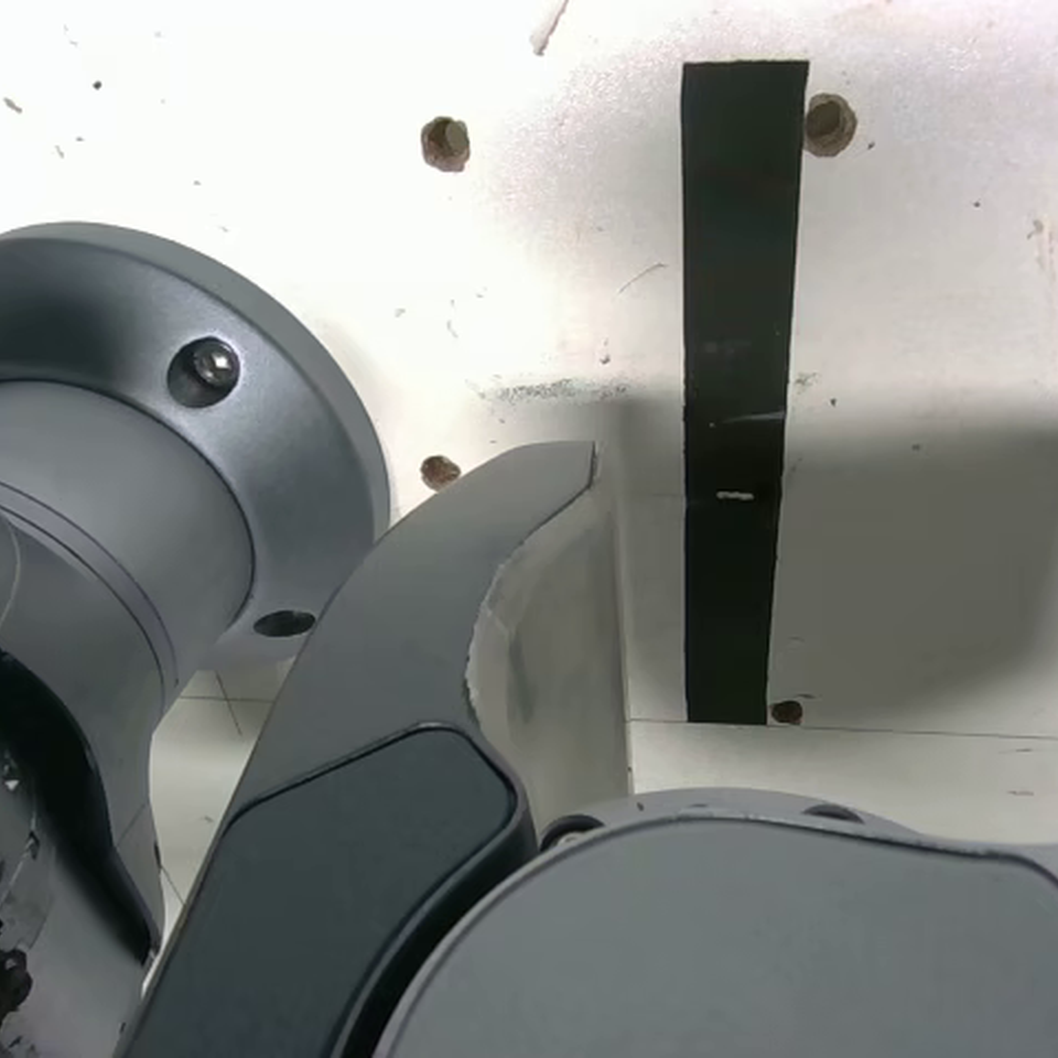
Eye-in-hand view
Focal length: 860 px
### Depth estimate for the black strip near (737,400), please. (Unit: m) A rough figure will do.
Measured from the camera, the black strip near (737,400) is 0.17 m away.

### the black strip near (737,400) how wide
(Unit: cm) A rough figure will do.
The span of the black strip near (737,400) from edge to edge is 2 cm.

